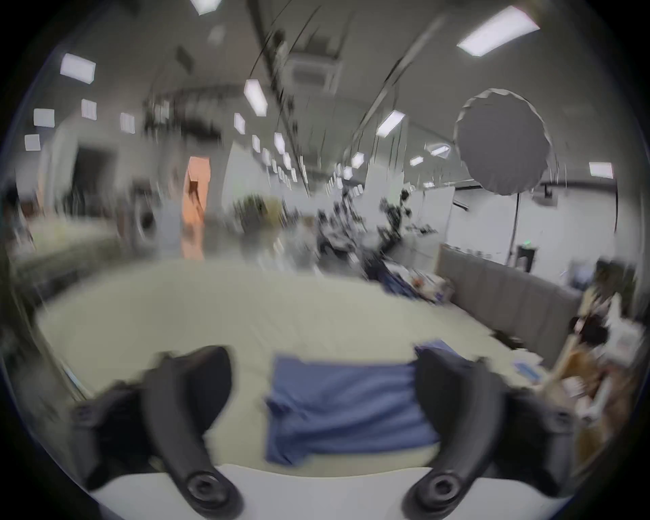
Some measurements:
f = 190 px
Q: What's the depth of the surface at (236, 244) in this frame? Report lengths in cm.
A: 421.6 centimeters.
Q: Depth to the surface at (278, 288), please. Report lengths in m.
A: 0.946 meters.
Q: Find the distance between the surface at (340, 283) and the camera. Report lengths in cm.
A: 126.1 centimeters.
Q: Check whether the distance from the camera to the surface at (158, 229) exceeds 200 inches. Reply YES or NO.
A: NO.
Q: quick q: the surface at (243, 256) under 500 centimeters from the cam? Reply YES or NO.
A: YES.
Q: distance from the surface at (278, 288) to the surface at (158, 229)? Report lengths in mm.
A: 2512 millimeters.
